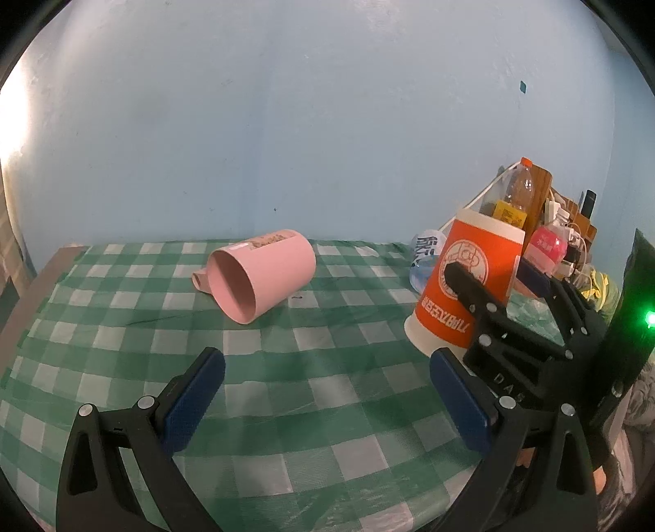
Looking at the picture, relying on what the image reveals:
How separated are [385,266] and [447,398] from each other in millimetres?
311

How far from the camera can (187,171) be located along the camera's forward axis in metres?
0.293

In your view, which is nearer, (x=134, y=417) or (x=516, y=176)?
(x=134, y=417)

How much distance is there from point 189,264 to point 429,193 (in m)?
0.430

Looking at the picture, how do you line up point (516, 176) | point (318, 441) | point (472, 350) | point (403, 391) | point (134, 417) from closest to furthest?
point (134, 417), point (472, 350), point (318, 441), point (403, 391), point (516, 176)

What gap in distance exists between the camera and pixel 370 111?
32.0 cm

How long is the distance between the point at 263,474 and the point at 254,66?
42.3 cm

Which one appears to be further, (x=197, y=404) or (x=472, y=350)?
(x=472, y=350)

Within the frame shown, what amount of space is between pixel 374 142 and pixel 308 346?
317 millimetres

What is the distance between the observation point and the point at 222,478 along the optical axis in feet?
0.354

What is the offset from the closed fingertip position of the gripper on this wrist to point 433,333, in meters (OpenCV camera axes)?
(0.076, 0.006, 0.031)

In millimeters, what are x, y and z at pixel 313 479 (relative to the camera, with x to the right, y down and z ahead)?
(-8, 131, 122)

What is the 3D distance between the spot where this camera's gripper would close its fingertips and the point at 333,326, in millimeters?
123

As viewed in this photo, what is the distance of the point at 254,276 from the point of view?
197 millimetres

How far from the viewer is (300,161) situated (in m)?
0.340

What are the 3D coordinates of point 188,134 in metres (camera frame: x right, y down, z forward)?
(-0.185, -0.191, 0.263)

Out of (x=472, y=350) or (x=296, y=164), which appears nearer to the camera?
(x=472, y=350)

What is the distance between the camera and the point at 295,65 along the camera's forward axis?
0.252 meters

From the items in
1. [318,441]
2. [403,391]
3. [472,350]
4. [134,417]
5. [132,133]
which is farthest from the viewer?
[132,133]

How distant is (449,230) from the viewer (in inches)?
20.00

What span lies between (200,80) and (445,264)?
1.171 ft

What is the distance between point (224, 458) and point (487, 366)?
162mm

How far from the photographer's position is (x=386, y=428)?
0.533 ft

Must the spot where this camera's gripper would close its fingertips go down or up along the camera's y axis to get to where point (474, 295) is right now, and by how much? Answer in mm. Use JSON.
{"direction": "up", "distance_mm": 23}

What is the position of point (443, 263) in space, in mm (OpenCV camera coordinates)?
(84, -8, 165)

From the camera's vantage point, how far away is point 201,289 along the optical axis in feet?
0.826

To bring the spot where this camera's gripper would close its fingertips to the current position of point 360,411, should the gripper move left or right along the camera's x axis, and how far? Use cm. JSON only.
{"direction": "right", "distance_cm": 2.7}
